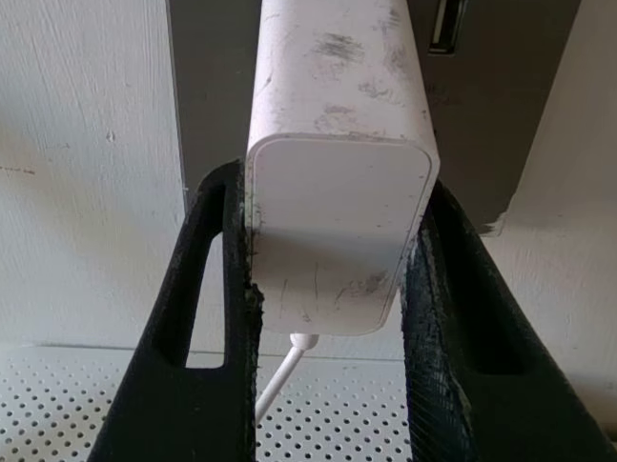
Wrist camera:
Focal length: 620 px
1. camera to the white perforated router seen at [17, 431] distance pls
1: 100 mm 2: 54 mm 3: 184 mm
3
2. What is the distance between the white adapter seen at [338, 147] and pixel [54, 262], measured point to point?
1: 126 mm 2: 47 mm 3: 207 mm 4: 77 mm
1
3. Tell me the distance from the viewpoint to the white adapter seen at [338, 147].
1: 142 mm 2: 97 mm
2
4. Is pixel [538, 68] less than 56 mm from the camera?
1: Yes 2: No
2
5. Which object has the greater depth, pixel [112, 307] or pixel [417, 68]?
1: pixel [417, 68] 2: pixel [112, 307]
2
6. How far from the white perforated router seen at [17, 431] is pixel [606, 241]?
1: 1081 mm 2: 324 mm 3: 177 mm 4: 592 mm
3
